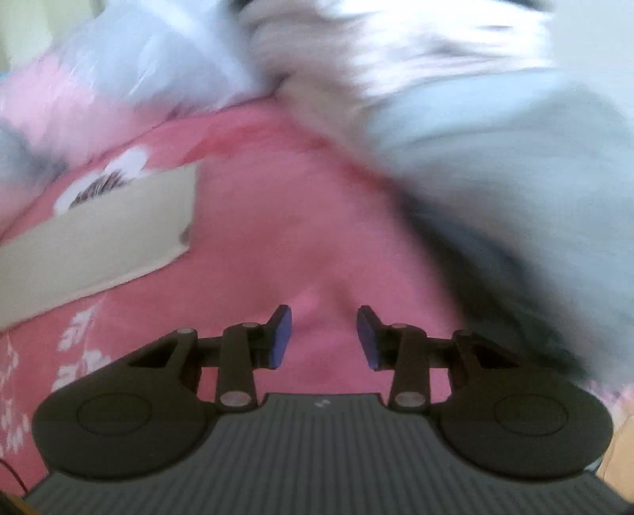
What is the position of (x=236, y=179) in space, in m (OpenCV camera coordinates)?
(-0.092, -0.072, 0.308)

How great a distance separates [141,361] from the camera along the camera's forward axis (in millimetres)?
68

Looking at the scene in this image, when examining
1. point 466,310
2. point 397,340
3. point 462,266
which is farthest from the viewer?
point 462,266

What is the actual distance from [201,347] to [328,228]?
160mm

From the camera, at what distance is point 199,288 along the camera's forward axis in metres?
0.20

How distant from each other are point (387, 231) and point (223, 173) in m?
0.21

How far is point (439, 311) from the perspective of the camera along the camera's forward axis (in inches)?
6.40

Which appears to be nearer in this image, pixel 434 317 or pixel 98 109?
pixel 434 317

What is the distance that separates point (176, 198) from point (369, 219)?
215mm

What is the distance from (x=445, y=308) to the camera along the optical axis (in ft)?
0.54

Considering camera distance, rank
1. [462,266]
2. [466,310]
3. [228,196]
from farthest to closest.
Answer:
[228,196]
[462,266]
[466,310]

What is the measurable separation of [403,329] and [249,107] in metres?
0.44

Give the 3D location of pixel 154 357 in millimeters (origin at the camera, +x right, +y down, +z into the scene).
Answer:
(-48, 32, 71)

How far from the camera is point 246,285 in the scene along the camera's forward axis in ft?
0.65

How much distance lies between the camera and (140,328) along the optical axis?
0.586ft

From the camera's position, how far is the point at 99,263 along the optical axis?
24.4 centimetres

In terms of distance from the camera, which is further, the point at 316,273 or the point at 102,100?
the point at 102,100

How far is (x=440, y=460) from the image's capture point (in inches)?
1.52

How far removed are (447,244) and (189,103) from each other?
40.9 centimetres

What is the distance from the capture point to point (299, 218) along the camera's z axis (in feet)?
0.80

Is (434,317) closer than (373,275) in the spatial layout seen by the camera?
Yes

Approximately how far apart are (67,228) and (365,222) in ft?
1.37

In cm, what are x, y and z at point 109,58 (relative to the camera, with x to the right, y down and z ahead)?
(-32.1, -28.3, 29.2)
